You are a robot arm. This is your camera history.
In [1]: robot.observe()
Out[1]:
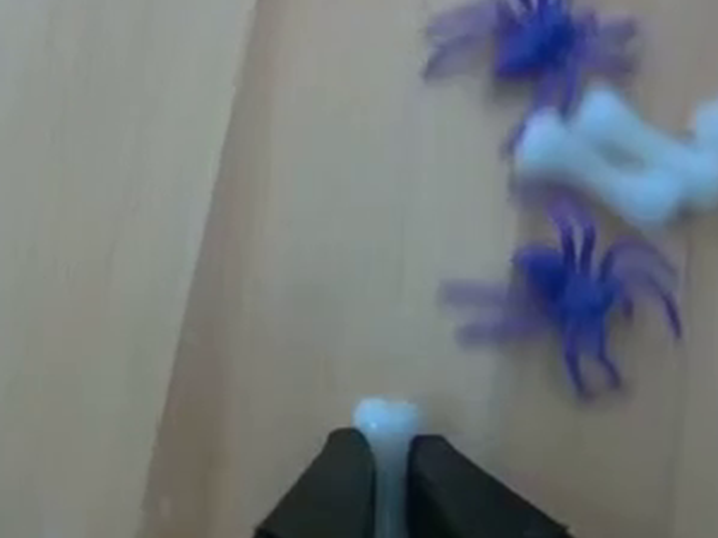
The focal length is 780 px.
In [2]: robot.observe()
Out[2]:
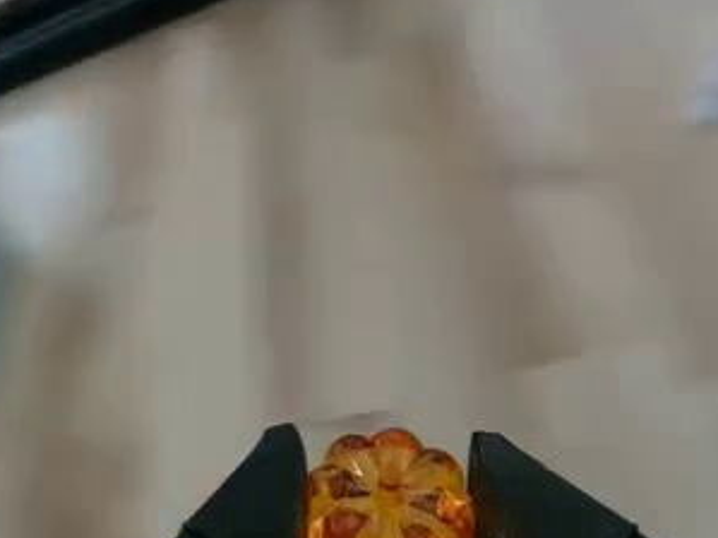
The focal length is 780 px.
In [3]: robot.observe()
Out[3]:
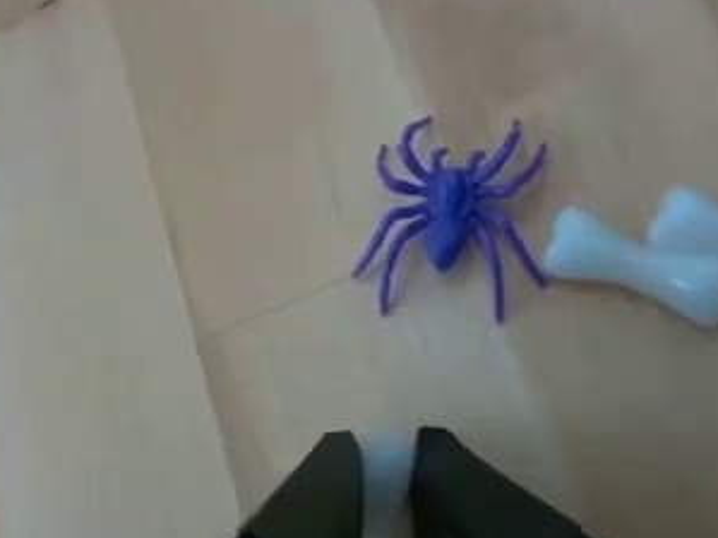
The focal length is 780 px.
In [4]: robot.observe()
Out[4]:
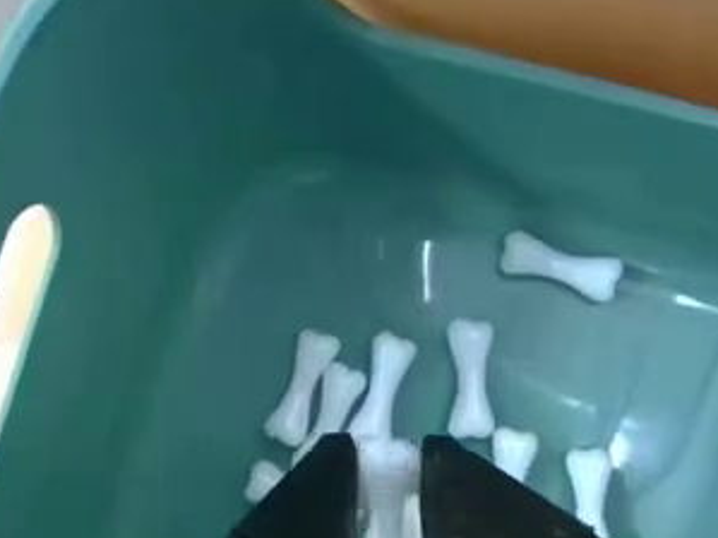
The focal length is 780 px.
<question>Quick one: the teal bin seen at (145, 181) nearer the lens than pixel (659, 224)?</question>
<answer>yes</answer>
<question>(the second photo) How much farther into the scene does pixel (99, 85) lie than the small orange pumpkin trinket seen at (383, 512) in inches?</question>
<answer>13.6</answer>
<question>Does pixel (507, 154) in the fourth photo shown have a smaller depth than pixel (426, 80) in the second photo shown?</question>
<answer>yes</answer>
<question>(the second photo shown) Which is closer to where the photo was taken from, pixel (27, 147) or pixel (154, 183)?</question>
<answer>pixel (154, 183)</answer>
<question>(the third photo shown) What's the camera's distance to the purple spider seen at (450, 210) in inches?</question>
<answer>4.3</answer>
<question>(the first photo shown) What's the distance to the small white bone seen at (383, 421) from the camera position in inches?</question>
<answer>4.3</answer>
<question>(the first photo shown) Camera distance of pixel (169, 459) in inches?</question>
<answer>4.2</answer>
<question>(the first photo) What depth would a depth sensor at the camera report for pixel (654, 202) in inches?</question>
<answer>4.7</answer>
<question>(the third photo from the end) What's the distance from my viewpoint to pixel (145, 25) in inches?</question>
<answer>17.7</answer>
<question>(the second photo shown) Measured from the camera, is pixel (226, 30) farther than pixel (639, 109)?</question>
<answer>yes</answer>
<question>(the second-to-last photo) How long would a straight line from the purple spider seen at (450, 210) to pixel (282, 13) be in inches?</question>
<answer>1.8</answer>
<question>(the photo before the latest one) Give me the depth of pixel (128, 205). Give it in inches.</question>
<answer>5.0</answer>
